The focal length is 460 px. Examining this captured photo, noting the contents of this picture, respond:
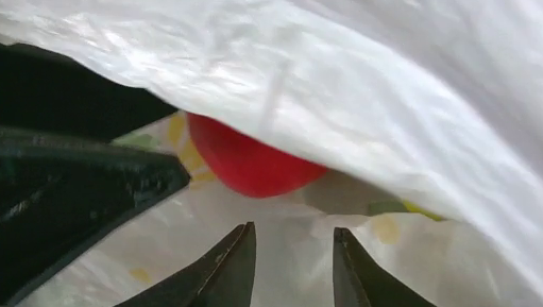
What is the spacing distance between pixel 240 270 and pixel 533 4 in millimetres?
167

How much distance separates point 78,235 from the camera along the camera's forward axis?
0.143m

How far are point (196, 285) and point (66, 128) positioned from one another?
125 mm

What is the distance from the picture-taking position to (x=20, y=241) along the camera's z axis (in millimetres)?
136

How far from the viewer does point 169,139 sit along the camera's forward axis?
25.9cm

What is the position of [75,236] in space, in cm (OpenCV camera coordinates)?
(-5.9, 2.5, 14.3)

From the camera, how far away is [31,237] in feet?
0.449

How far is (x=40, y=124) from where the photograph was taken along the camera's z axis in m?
0.189

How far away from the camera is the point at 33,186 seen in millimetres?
132

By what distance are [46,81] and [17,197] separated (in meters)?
0.068

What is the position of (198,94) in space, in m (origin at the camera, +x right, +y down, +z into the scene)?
(-0.023, -0.019, 0.150)

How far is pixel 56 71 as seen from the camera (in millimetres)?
184

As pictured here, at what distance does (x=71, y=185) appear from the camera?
0.446 feet

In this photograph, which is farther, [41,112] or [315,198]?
[315,198]

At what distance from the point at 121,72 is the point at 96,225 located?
0.161 feet

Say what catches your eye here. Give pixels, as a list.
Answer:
- crinkly white plastic bag (509, 85)
